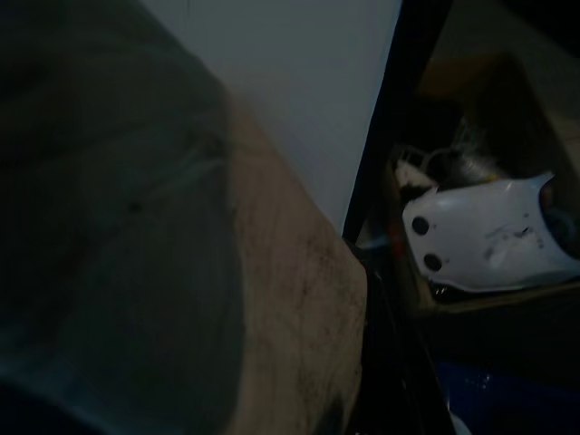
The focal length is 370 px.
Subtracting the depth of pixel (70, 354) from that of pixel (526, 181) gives 24.3 inches.
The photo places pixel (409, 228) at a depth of 24.5 inches.
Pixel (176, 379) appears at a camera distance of 2.6 inches.
